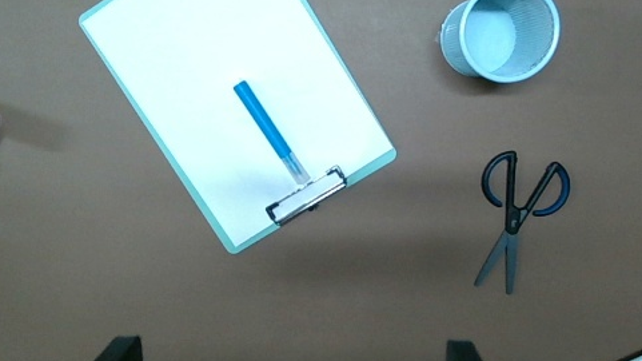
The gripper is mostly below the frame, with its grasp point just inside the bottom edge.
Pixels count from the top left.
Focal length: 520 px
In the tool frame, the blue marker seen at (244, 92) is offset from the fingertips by 3 in to the left, 4 in up and 16 in forward.
